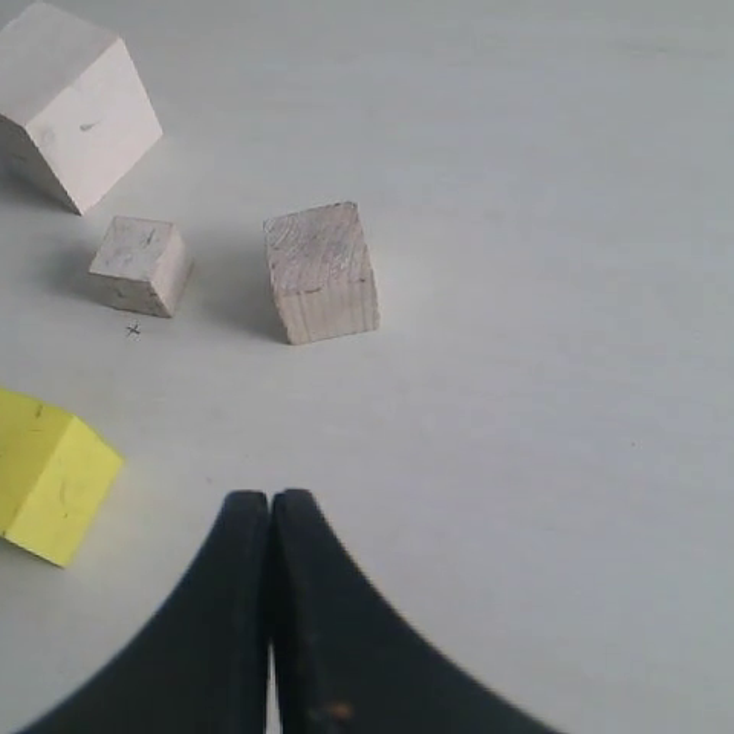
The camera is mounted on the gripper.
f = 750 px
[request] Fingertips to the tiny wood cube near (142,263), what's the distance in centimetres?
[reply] Approx. 29.8 cm
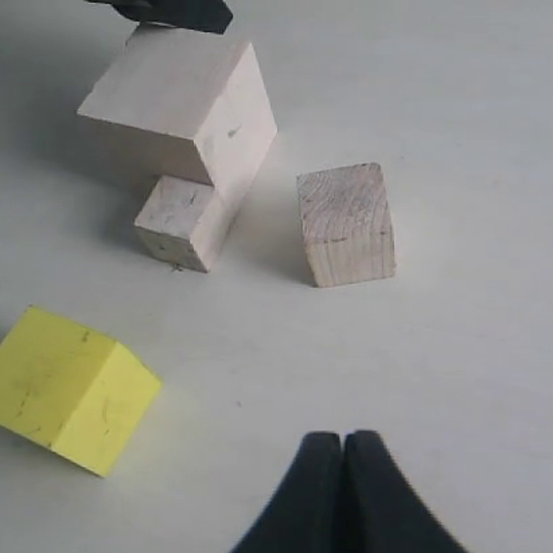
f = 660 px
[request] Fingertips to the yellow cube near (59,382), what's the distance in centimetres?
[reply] Approx. 25.1 cm
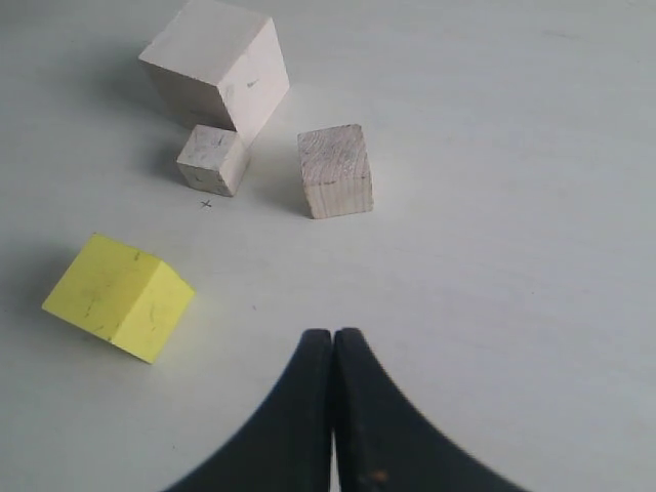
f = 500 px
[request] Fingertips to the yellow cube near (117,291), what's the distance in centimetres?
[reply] Approx. 25.1 cm
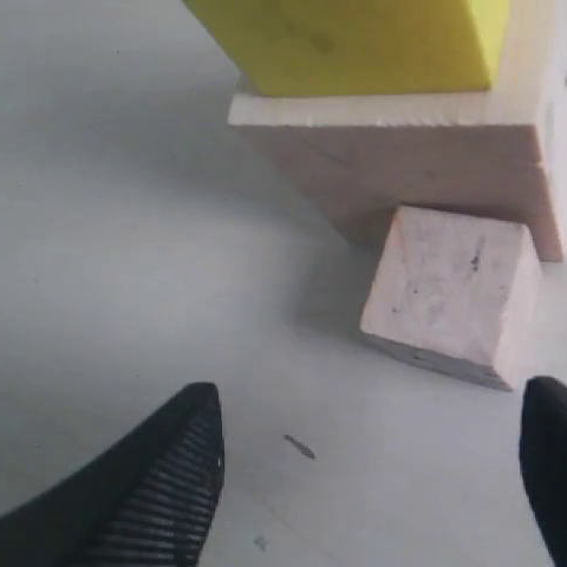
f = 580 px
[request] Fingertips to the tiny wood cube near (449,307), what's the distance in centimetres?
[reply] Approx. 4.6 cm
